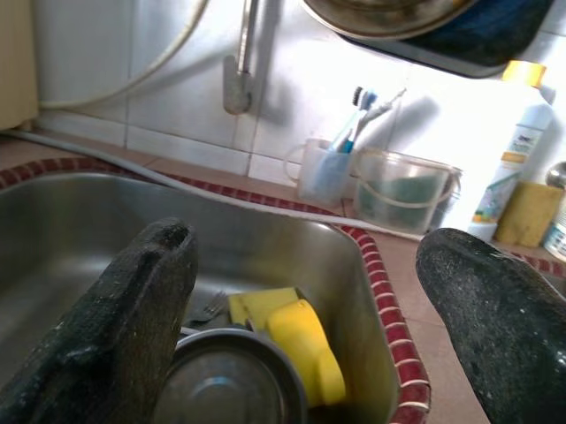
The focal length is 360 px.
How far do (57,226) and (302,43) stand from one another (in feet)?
1.285

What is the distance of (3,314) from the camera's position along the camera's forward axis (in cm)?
38.0

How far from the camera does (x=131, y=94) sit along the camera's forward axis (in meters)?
0.508

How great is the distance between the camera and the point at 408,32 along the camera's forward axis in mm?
410

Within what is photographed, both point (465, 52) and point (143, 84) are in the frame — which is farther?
point (143, 84)

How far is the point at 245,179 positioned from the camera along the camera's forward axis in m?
0.526

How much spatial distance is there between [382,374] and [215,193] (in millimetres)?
298

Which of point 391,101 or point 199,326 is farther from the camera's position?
point 199,326

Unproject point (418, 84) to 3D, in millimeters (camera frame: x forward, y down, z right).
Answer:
(481, -173, 183)

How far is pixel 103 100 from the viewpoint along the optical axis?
0.511 meters

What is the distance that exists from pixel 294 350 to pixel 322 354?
1.05 inches

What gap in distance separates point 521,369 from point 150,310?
6.9 centimetres

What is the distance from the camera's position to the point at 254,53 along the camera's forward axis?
47.8 centimetres

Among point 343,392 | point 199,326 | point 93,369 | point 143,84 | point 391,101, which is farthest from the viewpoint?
point 143,84

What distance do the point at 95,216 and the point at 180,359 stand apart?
0.857 feet

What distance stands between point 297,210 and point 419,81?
0.243 meters

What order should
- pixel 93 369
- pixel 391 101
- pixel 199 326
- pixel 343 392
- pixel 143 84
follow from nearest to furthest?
pixel 93 369 → pixel 343 392 → pixel 391 101 → pixel 199 326 → pixel 143 84

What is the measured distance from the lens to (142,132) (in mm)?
527

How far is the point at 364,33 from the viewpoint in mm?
426

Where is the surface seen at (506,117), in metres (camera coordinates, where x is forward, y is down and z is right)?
(0.397, -0.107, 0.250)

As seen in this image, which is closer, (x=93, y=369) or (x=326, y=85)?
(x=93, y=369)

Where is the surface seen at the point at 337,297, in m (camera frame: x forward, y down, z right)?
(0.427, 0.104, 0.063)

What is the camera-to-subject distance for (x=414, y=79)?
0.479m
